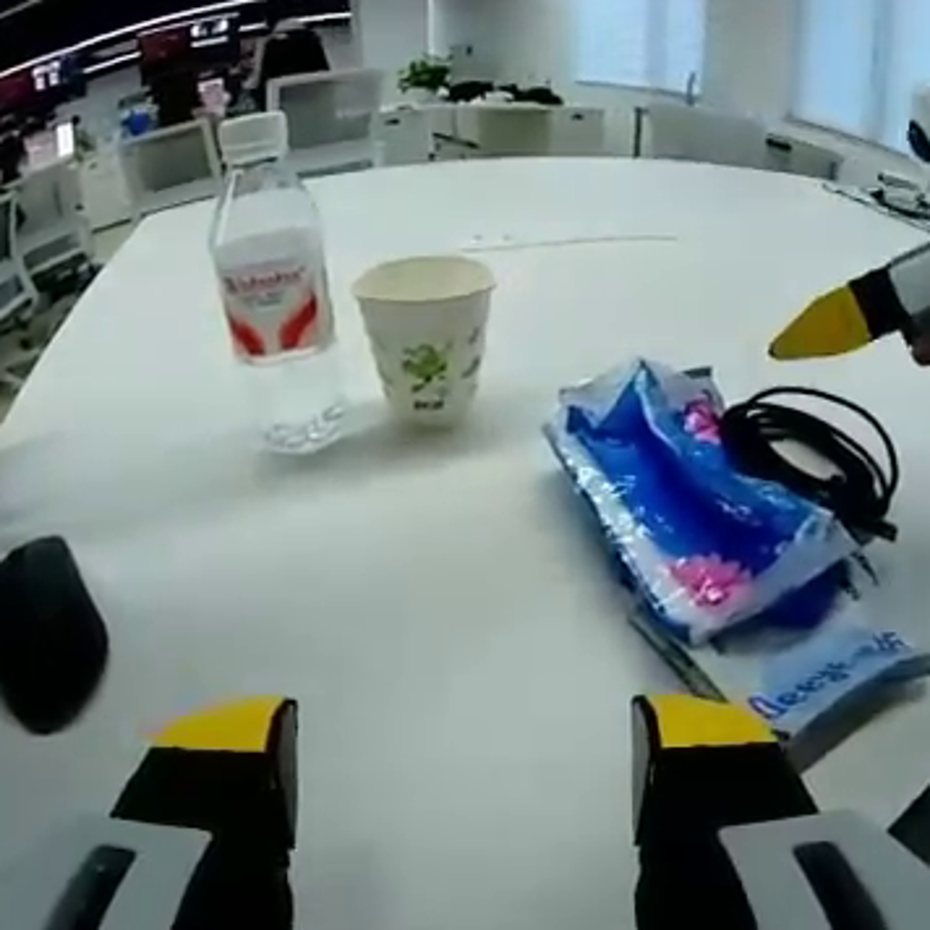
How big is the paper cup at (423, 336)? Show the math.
Physical size ~ 9.5 cm
Edge pixels: (423, 257), (423, 424)
Size in the image = 424 - 257 = 167 px
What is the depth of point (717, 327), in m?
0.413
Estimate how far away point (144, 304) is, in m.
0.489
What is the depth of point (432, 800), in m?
0.153
